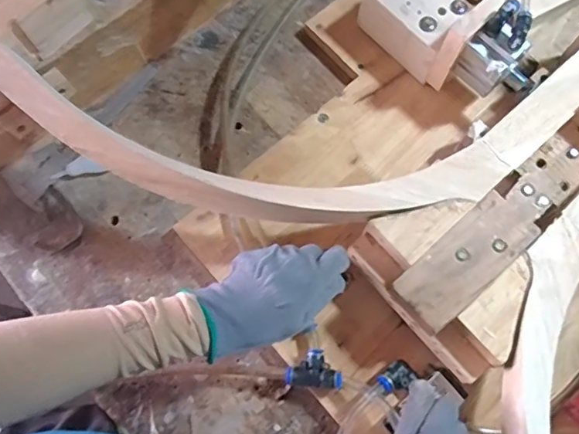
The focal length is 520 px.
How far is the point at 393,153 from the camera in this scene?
0.597 m

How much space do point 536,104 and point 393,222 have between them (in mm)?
198

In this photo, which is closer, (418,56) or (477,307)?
(477,307)

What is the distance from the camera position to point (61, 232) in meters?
0.596

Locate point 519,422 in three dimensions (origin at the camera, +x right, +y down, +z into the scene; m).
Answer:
(0.191, 0.171, 0.435)

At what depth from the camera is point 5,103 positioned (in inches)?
19.93

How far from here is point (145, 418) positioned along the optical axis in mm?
543

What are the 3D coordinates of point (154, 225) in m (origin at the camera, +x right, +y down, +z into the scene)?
(-0.156, 0.010, 0.604)

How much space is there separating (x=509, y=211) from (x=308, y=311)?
21.5 cm

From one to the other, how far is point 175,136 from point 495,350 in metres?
0.422

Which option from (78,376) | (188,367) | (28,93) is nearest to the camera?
(78,376)

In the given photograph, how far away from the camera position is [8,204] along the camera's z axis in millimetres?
611

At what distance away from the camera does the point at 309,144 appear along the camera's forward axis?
603mm

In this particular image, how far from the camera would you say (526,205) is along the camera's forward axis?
19.33 inches

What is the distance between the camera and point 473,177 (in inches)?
19.80

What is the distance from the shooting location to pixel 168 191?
0.474m

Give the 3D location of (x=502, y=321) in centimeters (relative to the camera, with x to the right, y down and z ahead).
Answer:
(19.0, 9.3, 46.5)

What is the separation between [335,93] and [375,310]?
26.3 centimetres

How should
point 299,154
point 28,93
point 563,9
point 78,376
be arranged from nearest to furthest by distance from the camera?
point 78,376
point 28,93
point 299,154
point 563,9

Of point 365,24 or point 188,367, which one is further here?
point 365,24

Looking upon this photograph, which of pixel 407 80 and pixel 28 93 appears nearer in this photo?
pixel 28 93

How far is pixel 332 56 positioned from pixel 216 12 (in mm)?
171

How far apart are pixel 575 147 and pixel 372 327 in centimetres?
28.3
